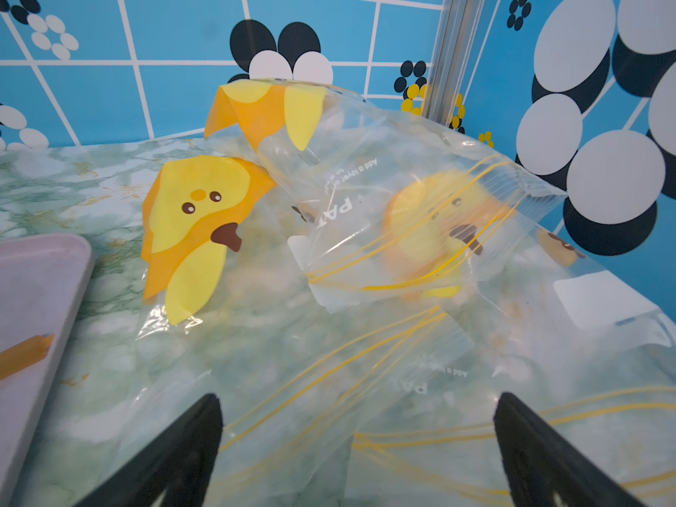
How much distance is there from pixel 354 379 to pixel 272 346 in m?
0.057

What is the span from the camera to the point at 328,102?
6.11 inches

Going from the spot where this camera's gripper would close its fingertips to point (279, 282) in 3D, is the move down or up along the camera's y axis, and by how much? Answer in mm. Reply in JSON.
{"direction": "up", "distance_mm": 29}

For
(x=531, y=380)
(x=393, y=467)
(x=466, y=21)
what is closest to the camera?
(x=393, y=467)

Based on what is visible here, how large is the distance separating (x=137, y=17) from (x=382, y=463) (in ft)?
1.441

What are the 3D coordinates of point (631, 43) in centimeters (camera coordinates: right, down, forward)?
(24.8, -16.6, 22.4)

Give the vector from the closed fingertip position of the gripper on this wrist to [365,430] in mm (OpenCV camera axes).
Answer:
(11, 42, 61)

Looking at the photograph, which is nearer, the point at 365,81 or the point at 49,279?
the point at 49,279

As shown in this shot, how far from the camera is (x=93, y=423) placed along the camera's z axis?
6.09 inches

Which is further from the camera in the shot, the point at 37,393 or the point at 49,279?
the point at 49,279

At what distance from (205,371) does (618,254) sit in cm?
35.8

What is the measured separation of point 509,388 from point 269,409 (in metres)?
0.148

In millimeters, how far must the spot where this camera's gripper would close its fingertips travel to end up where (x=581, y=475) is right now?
60

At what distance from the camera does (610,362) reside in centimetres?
19.1

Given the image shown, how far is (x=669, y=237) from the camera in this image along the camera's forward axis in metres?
0.218

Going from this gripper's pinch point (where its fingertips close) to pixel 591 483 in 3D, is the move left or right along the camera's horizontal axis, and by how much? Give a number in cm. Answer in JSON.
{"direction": "right", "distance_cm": 5.0}

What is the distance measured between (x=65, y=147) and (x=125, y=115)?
0.229 ft

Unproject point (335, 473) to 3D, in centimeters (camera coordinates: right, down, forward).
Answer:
(-0.1, 10.3, 14.5)

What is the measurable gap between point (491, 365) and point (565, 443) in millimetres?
124

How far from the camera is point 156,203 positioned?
0.189m

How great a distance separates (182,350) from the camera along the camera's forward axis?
0.182 m

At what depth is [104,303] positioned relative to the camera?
0.201m

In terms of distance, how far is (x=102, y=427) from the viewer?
0.503ft

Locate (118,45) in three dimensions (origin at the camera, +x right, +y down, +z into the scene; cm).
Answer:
(-23.5, -20.8, 31.0)

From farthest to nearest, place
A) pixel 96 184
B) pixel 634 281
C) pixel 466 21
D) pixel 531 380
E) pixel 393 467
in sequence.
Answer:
1. pixel 466 21
2. pixel 96 184
3. pixel 634 281
4. pixel 531 380
5. pixel 393 467

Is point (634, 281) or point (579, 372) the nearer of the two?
point (579, 372)

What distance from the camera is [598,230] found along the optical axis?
268 mm
